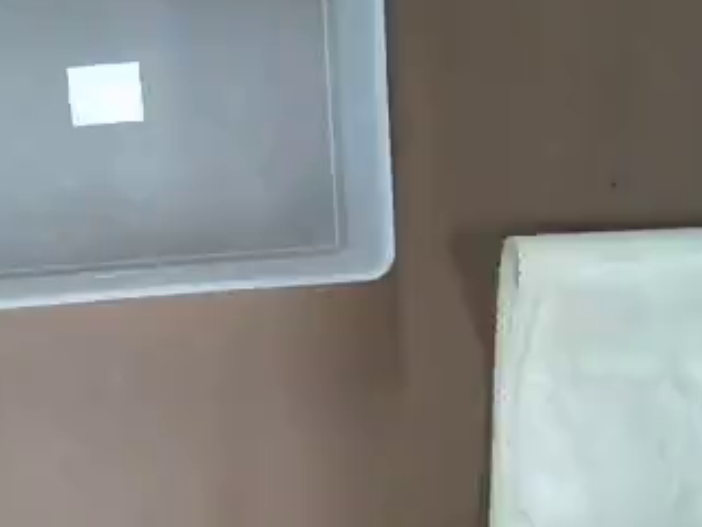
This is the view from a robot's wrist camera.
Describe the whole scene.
A translucent plastic container sits at the upper left of a plain brown surface, with a small bright white patch showing within it. At the lower right lies a pale, off-white item that looks like folded cloth. The rest of the surface is mostly bare.

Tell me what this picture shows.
It shows a view from above of part of a translucent plastic container and a pale, folded cloth-like item on a brown surface.

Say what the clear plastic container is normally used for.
Holding or storing items.

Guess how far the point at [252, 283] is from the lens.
approximately 46.7 cm

